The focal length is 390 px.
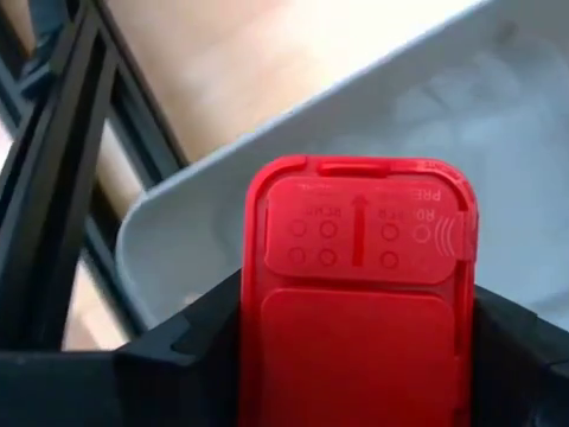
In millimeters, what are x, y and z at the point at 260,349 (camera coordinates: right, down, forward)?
(-5, 28, 79)

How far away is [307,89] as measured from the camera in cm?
19.4

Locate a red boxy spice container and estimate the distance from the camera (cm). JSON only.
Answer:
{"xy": [358, 298], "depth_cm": 7.7}

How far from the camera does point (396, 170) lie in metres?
0.080

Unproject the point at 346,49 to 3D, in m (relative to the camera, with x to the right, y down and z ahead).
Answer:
(0.030, -0.080, 0.186)

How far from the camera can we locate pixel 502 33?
168 mm

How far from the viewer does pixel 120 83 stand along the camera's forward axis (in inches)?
7.88

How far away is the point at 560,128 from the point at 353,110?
0.095 metres

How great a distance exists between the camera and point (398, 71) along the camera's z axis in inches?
7.05

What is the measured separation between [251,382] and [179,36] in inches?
7.30

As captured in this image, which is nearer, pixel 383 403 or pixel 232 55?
pixel 383 403

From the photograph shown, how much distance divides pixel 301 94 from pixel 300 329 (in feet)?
0.475

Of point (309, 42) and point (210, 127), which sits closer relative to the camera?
point (309, 42)

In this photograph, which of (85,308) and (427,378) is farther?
(85,308)

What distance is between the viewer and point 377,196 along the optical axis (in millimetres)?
79

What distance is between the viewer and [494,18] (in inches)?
6.54

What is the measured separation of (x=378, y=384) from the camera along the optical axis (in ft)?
0.251

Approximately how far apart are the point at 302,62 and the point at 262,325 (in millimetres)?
151
